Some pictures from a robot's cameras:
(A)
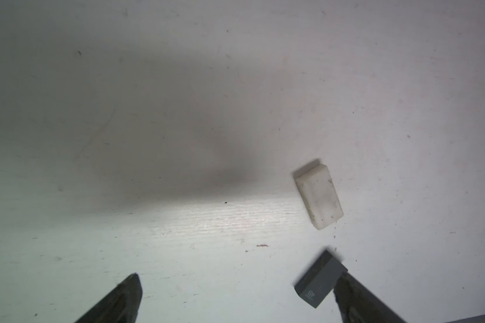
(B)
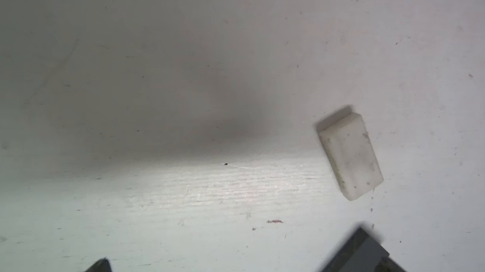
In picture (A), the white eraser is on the right.
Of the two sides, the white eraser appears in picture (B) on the right.
